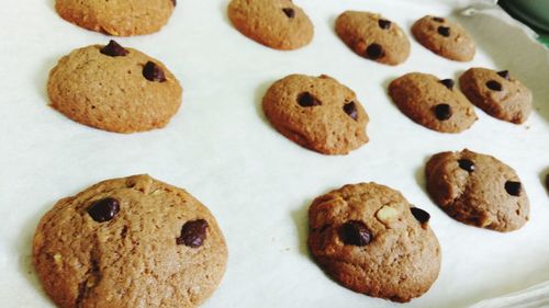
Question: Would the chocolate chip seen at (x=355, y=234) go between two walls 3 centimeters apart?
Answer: yes

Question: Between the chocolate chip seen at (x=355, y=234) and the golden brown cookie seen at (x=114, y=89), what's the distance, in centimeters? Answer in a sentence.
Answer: From the chocolate chip seen at (x=355, y=234) to the golden brown cookie seen at (x=114, y=89) it is 9.6 centimeters.

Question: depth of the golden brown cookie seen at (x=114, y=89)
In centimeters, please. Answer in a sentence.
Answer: The estimated depth of the golden brown cookie seen at (x=114, y=89) from the camera is 26.0 centimeters.

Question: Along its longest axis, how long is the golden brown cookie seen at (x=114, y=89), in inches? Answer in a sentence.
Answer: The estimate for the length of the golden brown cookie seen at (x=114, y=89) is 1.8 inches.

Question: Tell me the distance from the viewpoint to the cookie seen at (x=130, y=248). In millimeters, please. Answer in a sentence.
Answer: The distance from the camera to the cookie seen at (x=130, y=248) is 221 millimeters.

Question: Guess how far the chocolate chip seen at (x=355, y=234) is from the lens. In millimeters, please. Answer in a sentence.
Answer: The camera sees the chocolate chip seen at (x=355, y=234) at a depth of 245 millimeters.

